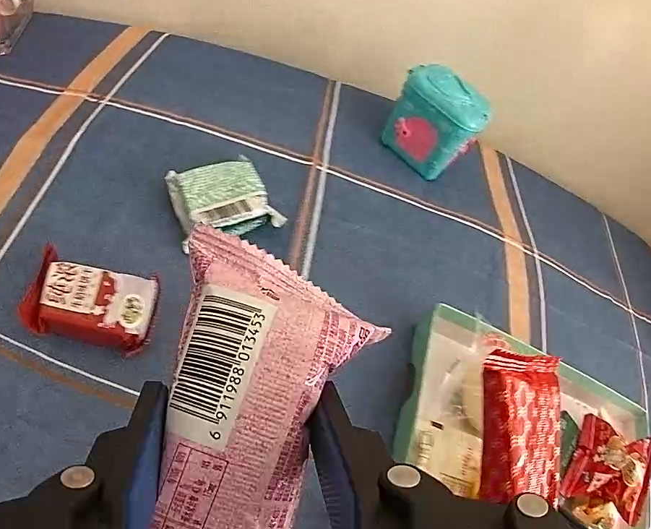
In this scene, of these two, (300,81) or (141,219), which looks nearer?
(141,219)

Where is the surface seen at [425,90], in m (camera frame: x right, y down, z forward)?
(0.096, -0.155, 0.374)

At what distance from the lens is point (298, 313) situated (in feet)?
0.375

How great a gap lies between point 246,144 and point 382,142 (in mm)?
147

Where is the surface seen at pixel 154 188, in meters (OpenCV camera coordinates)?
(-0.122, -0.056, 0.303)

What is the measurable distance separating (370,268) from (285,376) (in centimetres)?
23.7

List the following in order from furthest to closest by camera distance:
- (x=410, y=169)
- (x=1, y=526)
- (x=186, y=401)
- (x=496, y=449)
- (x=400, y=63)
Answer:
(x=400, y=63) → (x=410, y=169) → (x=496, y=449) → (x=186, y=401) → (x=1, y=526)

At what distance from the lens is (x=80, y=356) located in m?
0.223

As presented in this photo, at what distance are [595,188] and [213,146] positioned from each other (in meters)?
0.556

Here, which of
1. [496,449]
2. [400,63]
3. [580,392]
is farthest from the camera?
[400,63]

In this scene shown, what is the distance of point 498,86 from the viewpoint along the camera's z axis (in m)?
0.494

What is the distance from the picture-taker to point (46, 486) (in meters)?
0.062

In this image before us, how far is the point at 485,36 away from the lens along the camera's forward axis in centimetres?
45.1

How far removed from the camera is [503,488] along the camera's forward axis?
13.9cm

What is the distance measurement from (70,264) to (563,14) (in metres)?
0.562

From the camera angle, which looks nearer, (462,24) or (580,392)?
(580,392)

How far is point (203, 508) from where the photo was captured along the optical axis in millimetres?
94

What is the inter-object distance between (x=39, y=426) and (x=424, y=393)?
9.48 inches

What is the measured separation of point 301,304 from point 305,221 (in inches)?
8.80

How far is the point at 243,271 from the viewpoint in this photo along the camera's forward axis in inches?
4.74

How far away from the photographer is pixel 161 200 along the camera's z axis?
301mm

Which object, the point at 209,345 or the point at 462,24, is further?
the point at 462,24

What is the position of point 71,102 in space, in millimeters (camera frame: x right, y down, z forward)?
(-213, -145, 322)
